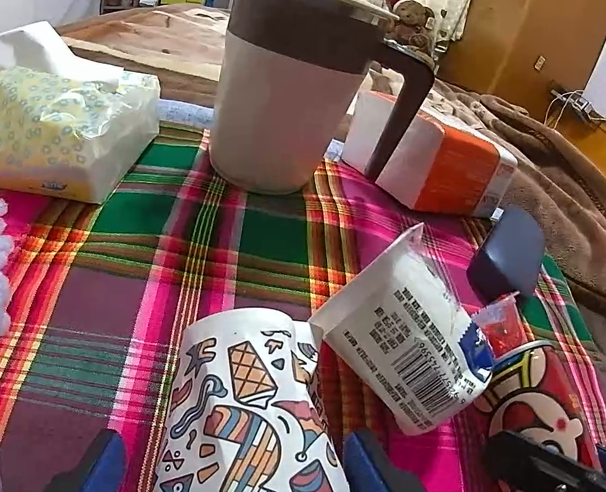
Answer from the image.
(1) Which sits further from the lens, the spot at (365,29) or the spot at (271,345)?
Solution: the spot at (365,29)
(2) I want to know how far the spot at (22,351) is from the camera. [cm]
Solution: about 11.0 cm
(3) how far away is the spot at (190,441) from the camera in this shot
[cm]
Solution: about 8.8 cm
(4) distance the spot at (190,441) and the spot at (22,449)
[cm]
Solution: about 6.2 cm
